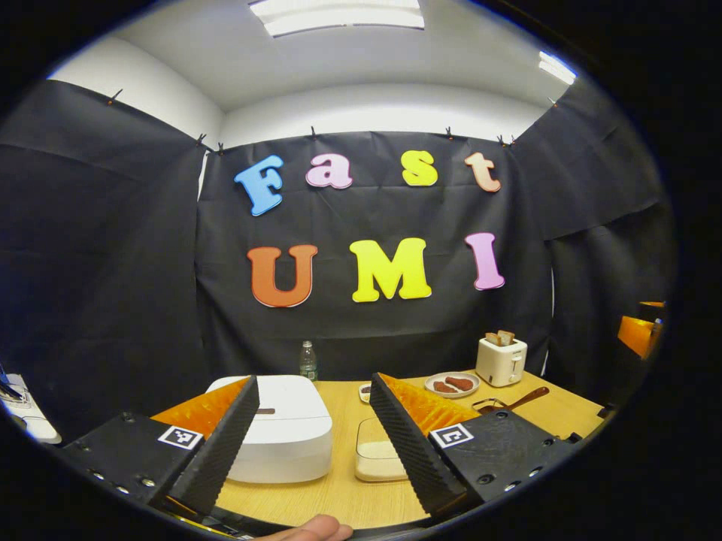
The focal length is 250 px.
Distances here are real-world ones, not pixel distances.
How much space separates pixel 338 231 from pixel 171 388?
3.675ft

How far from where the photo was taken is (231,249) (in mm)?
1013

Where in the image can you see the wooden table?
(330,500)

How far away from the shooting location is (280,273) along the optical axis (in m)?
1.024

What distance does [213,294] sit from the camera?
0.945m

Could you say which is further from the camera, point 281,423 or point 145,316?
point 145,316

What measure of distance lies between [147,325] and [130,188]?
0.654 metres

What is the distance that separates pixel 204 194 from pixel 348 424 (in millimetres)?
1325

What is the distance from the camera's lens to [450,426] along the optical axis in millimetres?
73

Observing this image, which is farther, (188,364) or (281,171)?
(281,171)

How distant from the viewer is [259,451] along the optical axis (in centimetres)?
21.1

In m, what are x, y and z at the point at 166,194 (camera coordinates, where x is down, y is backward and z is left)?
(-0.407, -0.770, 0.857)

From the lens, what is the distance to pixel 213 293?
94.6cm

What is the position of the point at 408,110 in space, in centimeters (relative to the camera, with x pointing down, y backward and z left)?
(-138.2, -142.5, -43.2)

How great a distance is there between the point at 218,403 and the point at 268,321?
3.099 feet

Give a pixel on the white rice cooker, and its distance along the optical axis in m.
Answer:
[281,428], 0.261 m

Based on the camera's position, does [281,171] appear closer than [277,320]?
No

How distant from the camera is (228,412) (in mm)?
83

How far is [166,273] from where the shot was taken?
77.6 cm
